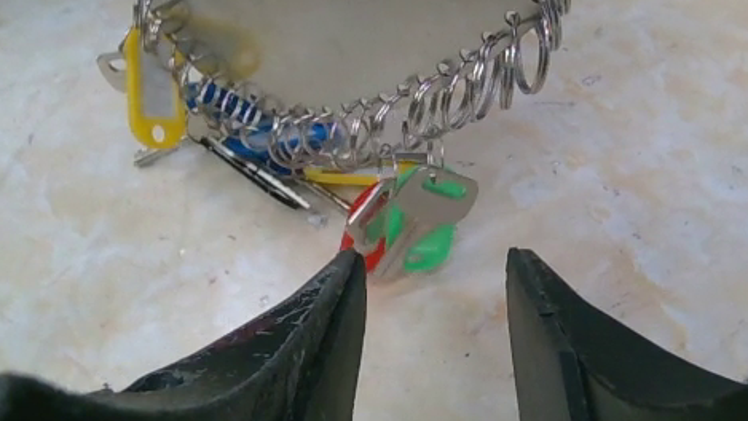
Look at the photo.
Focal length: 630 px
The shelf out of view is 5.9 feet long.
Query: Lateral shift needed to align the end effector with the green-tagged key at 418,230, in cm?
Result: 0.9 to the left
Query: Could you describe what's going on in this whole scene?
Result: A row of metal rings hangs along the edge of a pale holder, with keys and colourful plastic tags dangling from some of them. Two dark gripper fingers reach in from the bottom of the view. Behind everything is a light, mottled surface.
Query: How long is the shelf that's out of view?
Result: 5.9 feet
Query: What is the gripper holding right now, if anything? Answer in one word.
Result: Nothing
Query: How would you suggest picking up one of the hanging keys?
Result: Pinch the key gently by its flat head and avoid tugging on the rings around it.
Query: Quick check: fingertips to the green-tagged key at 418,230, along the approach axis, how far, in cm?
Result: 4.4
